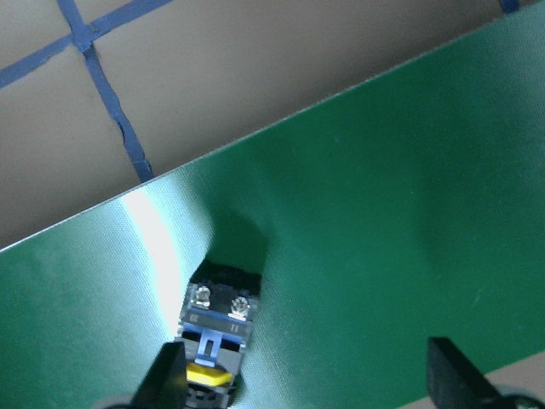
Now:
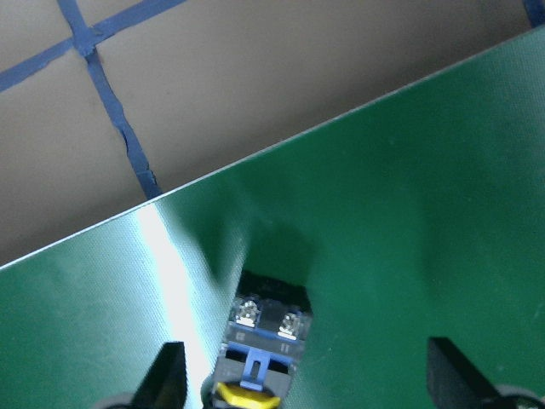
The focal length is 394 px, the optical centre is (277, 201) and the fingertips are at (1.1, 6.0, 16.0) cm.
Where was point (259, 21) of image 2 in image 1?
[251, 14]
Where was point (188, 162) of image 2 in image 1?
[181, 151]
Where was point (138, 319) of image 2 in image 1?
[110, 306]
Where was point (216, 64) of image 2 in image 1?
[209, 56]
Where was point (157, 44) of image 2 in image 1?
[152, 39]
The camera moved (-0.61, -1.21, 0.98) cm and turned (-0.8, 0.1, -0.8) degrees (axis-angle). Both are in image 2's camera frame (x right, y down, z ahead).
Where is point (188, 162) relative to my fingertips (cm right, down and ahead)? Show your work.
In image 1: (181, 151)
Lens distortion: small
Without the rotation = (181, 151) rotated by (0.8, -0.1, 0.8) degrees = (181, 144)
Parallax in y = 144 − 162 = -18 px
Pixels from centre = 144 − 201 = -57 px
Depth = (focal length × move down − pixels from centre × move ahead) ÷ parallax = (394 × (-1.21) − (-57) × 0.98) ÷ (-18) = (-476.74 − (-55.86)) ÷ (-18) = -420.88 ÷ (-18) = 23.4 cm
Right of the camera = (x − centre x) × depth ÷ focal length = (188 − 277) × 23.4 ÷ 394 = -5.3 cm
Down from the camera = (y − centre y) × depth ÷ focal length = (162 − 201) × 23.4 ÷ 394 = -2.3 cm
From the fingertips = (right, down, depth) − fingertips = (-5.3, -2.3, 23.4) − (1.1, 6.0, 16.0) = (-6.4, -8.3, 7.4) cm
Between the fingers? no
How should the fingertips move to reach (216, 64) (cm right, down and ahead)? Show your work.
In image 1: (209, 56)
Lens distortion: small
Without the rotation = (209, 56) rotated by (0.8, -0.1, 0.8) degrees = (210, 49)
Parallax in y = 49 − 64 = -15 px
Pixels from centre = 49 − 201 = -152 px
Depth = (focal length × move down − pixels from centre × move ahead) ÷ parallax = (394 × (-1.21) − (-152) × 0.98) ÷ (-15) = (-476.74 − (-148.96)) ÷ (-15) = -327.78 ÷ (-15) = 21.9 cm
Right of the camera = (x − centre x) × depth ÷ focal length = (216 − 277) × 21.9 ÷ 394 = -3.4 cm
Down from the camera = (y − centre y) × depth ÷ focal length = (64 − 201) × 21.9 ÷ 394 = -7.6 cm
From the fingertips = (right, down, depth) − fingertips = (-3.4, -7.6, 21.9) − (1.1, 6.0, 16.0) = (-4.5, -13.6, 5.9) cm
Between the fingers? no
